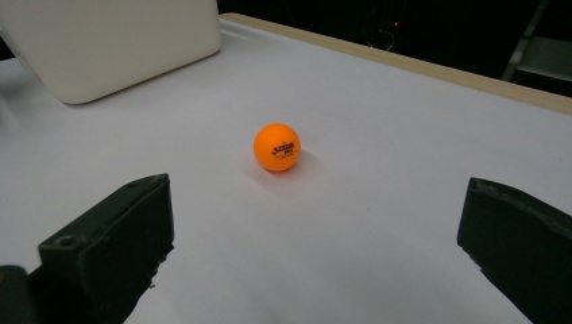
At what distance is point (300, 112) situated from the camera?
0.323 metres

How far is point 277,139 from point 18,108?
349 mm

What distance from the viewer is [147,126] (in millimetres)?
316

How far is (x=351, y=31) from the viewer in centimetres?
148.4

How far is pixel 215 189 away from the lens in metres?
0.240

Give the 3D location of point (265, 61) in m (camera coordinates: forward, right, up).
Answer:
(0.433, -0.030, 0.148)

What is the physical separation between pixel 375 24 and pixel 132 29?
152.2 cm

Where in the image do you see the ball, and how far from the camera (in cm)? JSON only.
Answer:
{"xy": [277, 146], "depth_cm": 22.9}

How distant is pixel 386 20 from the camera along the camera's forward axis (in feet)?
5.329

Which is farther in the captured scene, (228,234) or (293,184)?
(293,184)

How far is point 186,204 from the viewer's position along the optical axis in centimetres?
23.0

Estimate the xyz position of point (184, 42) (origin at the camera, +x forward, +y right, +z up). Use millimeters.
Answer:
(404, -140, 165)

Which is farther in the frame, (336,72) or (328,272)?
(336,72)

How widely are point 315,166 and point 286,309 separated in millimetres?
123

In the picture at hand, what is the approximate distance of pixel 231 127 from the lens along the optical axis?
0.307 metres

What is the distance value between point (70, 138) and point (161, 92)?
115 millimetres

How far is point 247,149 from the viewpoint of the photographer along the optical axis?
0.915 feet

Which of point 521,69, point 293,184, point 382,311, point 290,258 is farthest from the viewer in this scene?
point 521,69
